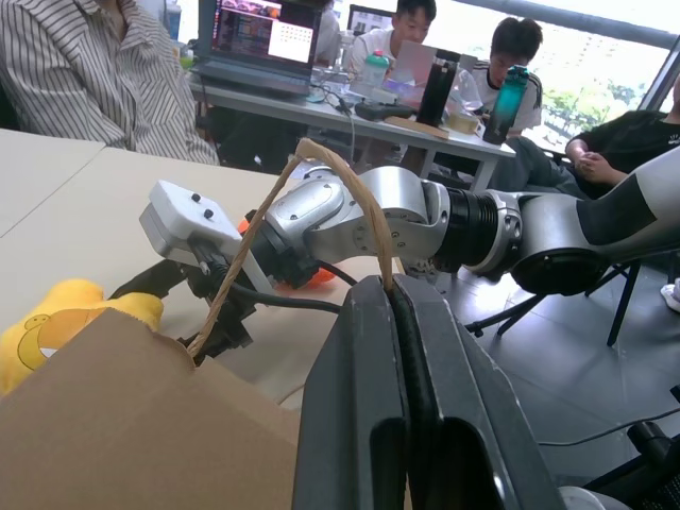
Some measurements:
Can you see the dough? no
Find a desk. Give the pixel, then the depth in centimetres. (x=319, y=101), 115.3 cm
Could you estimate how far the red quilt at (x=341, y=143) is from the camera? red quilt not visible
